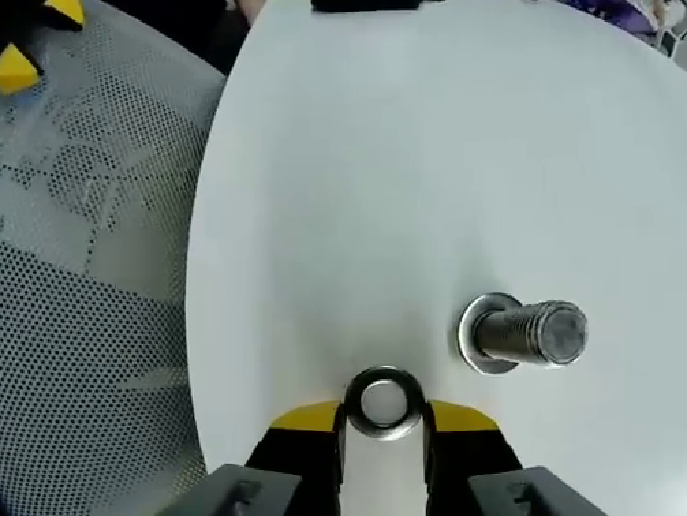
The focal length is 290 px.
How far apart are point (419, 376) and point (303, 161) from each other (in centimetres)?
13.5

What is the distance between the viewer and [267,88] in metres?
0.193

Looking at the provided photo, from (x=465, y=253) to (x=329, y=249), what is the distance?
69mm

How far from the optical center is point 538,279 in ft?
0.414

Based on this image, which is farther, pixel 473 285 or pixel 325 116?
pixel 325 116

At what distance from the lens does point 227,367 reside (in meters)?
0.142

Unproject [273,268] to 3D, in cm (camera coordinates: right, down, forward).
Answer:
(-3.7, 0.5, 15.2)

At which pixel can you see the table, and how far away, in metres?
(370,156), 0.160 metres

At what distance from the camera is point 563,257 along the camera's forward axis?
0.126m

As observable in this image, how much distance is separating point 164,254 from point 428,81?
0.223 meters

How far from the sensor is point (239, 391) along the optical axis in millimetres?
138

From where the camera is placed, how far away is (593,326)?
0.113 m

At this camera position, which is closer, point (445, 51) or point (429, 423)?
point (429, 423)

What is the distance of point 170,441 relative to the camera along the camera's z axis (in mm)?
145

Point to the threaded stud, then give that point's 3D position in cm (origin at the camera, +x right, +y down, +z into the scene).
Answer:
(530,333), at (5.2, 2.1, 6.7)

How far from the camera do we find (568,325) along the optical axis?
0.060 metres

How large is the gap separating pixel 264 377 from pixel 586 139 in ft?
0.865

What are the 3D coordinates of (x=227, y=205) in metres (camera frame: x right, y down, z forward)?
(-0.072, -0.033, 0.168)

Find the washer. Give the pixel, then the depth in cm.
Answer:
(385, 403), 12.1 cm

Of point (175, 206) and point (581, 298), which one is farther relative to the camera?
point (175, 206)
